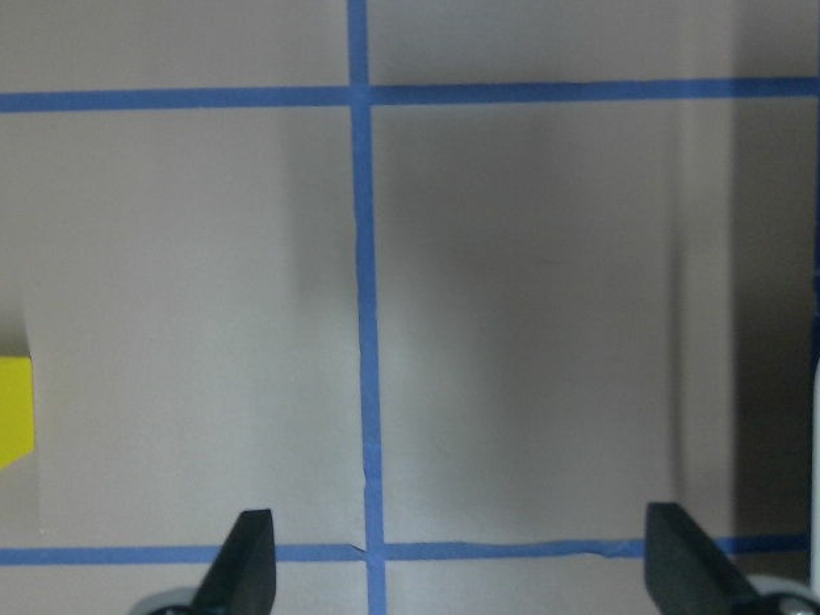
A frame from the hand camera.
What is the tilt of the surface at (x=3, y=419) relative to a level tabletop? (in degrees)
89
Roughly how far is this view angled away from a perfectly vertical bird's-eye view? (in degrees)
6
